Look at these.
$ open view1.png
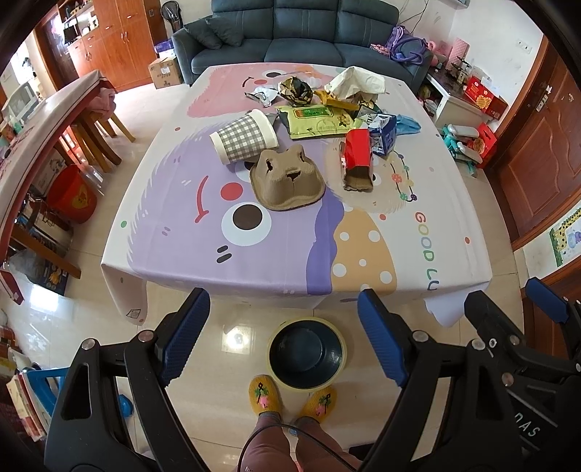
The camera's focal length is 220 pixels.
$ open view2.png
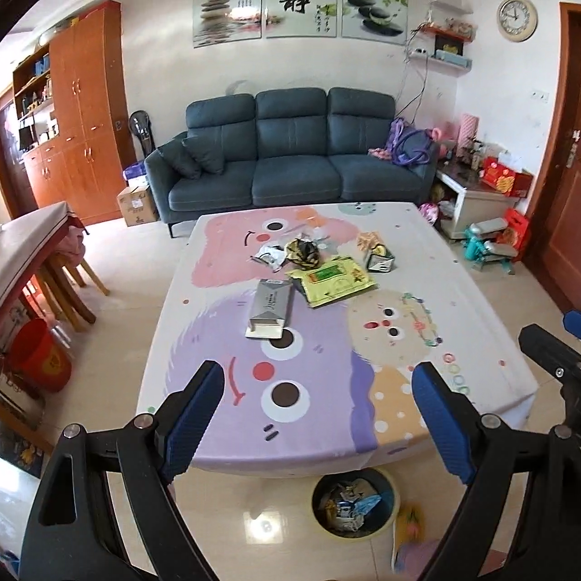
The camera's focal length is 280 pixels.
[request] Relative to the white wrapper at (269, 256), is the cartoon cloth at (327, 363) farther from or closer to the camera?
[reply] closer
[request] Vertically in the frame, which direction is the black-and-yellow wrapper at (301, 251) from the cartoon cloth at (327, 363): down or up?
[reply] up
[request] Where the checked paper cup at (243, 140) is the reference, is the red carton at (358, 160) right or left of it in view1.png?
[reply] right
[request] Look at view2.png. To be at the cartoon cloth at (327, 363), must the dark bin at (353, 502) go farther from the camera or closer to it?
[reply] closer
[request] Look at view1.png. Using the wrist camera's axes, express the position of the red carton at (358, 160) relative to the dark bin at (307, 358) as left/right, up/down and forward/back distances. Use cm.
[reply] right 2.2 centimeters, then up 58.9 centimeters, then back 43.6 centimeters
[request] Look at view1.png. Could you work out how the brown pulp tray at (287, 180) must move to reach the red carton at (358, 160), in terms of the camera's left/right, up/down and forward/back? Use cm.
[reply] right 10.3 centimeters, then up 3.4 centimeters, then forward 0.7 centimeters
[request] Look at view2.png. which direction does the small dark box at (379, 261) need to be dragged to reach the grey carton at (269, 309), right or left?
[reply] left
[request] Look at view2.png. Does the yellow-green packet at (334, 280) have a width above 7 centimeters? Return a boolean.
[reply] true
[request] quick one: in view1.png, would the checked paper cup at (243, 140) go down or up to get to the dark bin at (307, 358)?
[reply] down
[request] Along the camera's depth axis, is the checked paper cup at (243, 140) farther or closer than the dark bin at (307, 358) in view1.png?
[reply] closer
